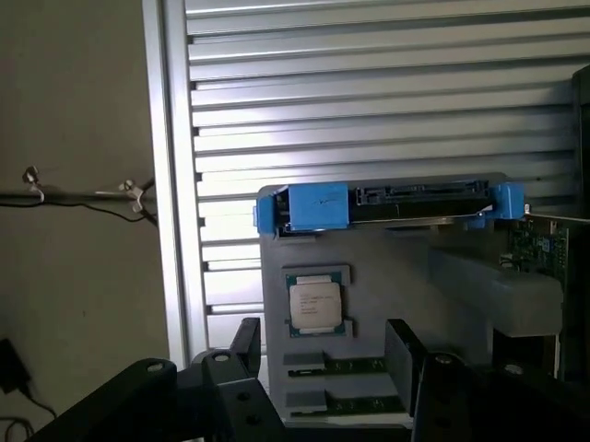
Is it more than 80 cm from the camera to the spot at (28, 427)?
yes
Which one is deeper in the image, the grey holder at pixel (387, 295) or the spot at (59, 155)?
It would be the spot at (59, 155).
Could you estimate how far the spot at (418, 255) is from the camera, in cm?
It's 31.1 cm away.
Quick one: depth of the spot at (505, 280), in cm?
It's 18.2 cm away.
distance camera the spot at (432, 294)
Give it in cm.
Its depth is about 31.3 cm.
